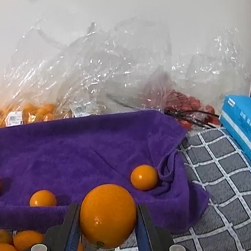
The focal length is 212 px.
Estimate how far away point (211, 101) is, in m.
0.406
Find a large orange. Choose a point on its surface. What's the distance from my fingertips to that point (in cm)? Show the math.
Where the fingertips would meet: pixel (110, 214), depth ≈ 12.9 cm
Large orange: pixel (108, 216), depth ≈ 10.2 cm
Ahead = object depth − fingertip depth = 10.2 − 12.9 = -2.7 cm
Right of the fingertips ≈ -0.1 cm
Down from the fingertips ≈ -0.7 cm
Straight-line distance = √(ahead² + right² + down²) = √((-2.7)² + (-0.1)² + (-0.7)²) = 2.8 cm
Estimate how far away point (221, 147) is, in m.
0.304
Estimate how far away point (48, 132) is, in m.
0.386
